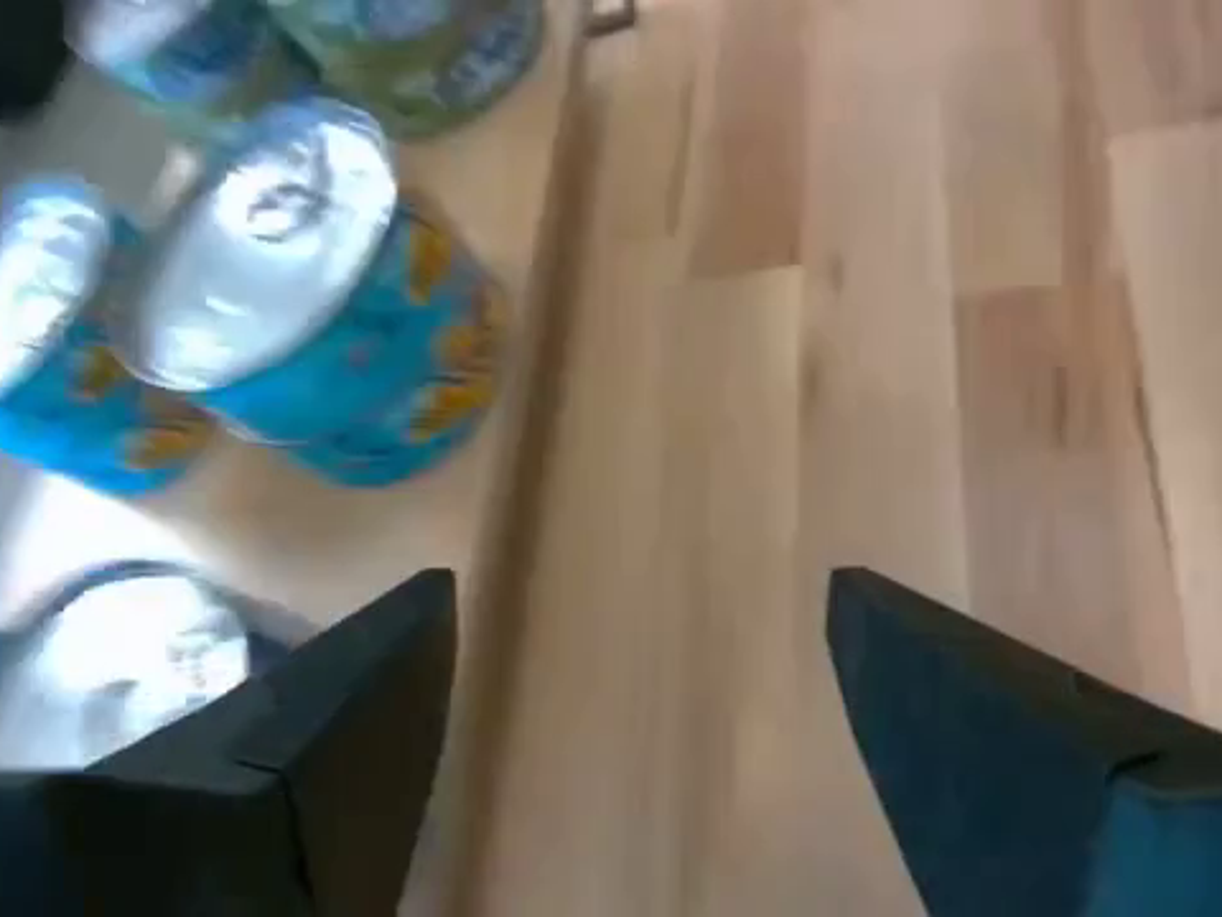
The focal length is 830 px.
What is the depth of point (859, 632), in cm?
9.7
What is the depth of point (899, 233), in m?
0.256
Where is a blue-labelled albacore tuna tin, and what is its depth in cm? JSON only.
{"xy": [314, 309], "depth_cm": 18.4}
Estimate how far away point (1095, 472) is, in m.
0.204
